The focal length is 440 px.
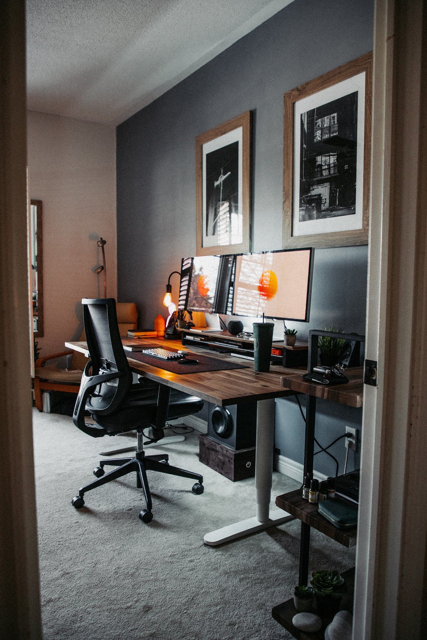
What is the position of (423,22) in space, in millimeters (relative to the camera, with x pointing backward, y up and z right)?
(-934, 636, 449)

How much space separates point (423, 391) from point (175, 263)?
9.74 ft

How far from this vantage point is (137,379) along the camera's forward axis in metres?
3.28

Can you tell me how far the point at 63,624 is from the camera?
1456 mm

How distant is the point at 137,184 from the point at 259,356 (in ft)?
9.55

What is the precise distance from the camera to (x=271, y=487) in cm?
240

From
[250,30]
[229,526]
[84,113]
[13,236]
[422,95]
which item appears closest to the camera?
[13,236]

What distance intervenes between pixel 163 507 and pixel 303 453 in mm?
872

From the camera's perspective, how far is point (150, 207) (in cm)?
412

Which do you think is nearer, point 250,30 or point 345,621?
point 345,621

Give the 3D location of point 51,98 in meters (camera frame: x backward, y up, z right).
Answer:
(-4.05, 2.05, -1.50)

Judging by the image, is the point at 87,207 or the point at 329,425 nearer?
the point at 329,425

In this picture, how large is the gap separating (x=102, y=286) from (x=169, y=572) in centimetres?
353

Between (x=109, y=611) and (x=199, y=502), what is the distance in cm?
81

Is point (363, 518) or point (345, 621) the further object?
point (345, 621)

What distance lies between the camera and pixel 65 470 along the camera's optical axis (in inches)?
105

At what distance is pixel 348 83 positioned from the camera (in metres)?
2.18

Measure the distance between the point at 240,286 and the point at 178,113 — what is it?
1932 mm

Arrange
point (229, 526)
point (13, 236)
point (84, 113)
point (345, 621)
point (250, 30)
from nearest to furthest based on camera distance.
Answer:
point (13, 236)
point (345, 621)
point (229, 526)
point (250, 30)
point (84, 113)

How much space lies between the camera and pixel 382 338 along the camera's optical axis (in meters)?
0.99

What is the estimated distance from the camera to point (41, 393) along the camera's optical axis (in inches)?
154

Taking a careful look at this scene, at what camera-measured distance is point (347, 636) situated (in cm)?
125

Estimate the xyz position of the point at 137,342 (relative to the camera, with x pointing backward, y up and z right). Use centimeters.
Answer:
(-309, -16, -54)
